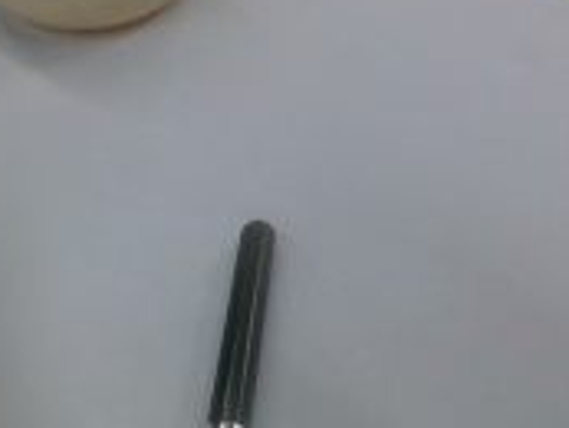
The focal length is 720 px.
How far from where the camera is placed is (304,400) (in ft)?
0.68

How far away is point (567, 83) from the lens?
30.3 cm

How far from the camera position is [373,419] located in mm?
203

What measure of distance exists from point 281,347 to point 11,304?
0.286 ft

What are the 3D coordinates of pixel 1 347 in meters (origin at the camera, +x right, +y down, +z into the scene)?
(-0.087, 0.041, 0.214)

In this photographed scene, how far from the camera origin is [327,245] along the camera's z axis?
24.4 cm

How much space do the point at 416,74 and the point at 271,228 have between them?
112 millimetres

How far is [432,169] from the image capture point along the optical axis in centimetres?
26.9

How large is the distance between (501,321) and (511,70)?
129 millimetres

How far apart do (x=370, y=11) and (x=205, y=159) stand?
122mm

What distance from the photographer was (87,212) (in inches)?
9.87

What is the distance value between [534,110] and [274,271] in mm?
132

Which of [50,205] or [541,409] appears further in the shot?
[50,205]

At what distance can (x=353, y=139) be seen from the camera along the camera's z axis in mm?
279

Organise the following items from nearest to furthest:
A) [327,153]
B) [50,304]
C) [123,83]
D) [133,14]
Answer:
1. [50,304]
2. [327,153]
3. [123,83]
4. [133,14]

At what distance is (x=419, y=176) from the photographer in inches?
10.47

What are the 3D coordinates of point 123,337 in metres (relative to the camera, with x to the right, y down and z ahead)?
(-0.050, 0.038, 0.218)

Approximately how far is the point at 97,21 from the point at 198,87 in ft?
0.20

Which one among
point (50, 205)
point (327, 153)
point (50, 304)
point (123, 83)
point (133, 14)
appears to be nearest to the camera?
point (50, 304)

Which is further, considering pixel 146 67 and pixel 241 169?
pixel 146 67

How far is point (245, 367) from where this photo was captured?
0.20 meters

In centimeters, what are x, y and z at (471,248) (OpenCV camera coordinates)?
(6.2, 1.1, 24.4)
